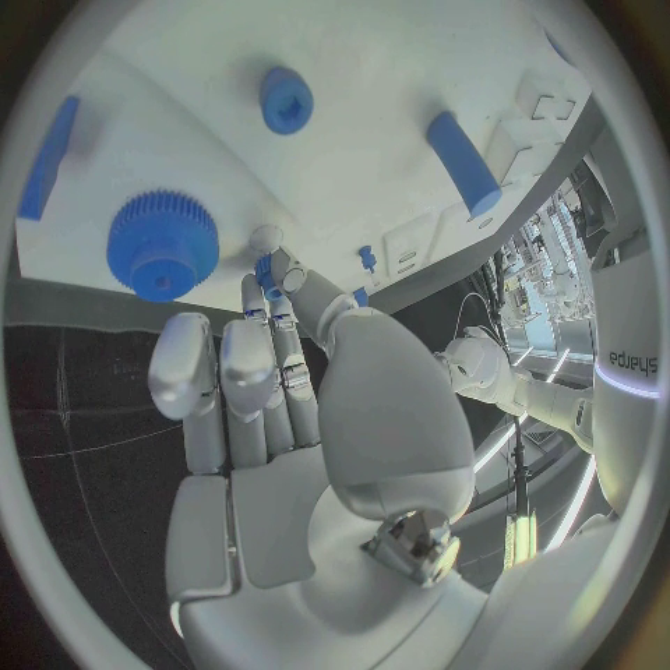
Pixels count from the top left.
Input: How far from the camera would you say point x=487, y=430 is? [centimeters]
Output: 114.9 cm
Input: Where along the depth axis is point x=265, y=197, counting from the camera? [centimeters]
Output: 8.7 cm
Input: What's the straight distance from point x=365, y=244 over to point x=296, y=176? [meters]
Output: 0.115 m
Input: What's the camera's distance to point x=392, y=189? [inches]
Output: 3.9 in
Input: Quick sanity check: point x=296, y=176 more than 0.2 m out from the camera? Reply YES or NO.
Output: NO
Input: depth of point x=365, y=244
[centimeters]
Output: 17.4 cm
